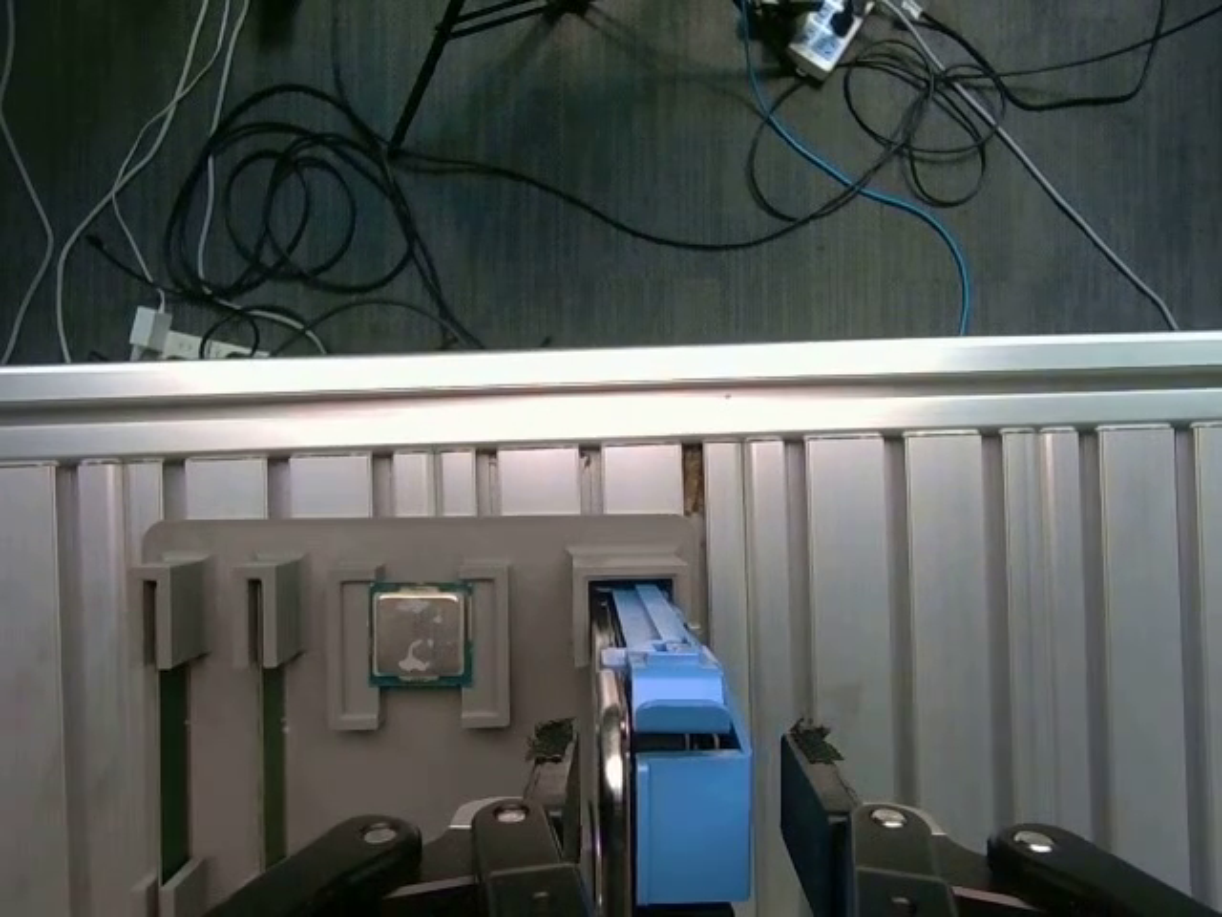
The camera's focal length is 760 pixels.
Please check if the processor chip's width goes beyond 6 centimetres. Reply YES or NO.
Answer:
NO
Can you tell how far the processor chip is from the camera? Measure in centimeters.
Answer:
26.8 centimetres
